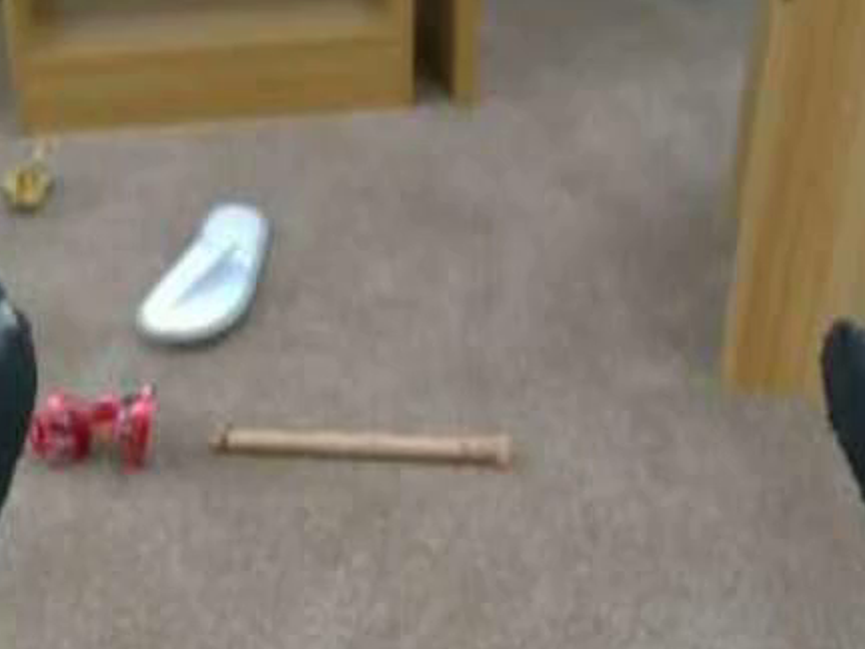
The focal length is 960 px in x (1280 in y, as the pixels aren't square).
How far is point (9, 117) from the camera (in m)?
1.463
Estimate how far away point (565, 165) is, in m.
1.306
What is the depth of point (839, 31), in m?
0.789
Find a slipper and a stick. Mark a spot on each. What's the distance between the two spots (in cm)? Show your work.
Slipper: pixel (203, 295), depth ≈ 100.1 cm
Stick: pixel (489, 449), depth ≈ 83.9 cm
Gap in the image plane ≈ 29.5 cm
Depth gap = 100.1 - 83.9 = 16.2 cm
Straight-line distance = √(gap in the image plane² + depth gap²) = √(29.5² + 16.2²) = 33.7 cm
